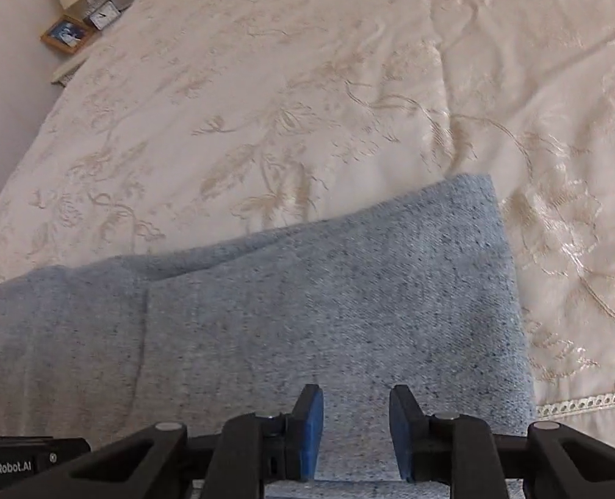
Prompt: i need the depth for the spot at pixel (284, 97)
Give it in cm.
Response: Approx. 41.8 cm

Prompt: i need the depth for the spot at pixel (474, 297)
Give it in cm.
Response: Approx. 21.7 cm

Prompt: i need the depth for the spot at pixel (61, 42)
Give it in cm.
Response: Approx. 154.1 cm

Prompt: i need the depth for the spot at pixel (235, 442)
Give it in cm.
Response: Approx. 8.1 cm

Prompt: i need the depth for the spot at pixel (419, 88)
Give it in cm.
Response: Approx. 34.1 cm

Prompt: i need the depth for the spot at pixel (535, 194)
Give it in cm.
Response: Approx. 24.9 cm

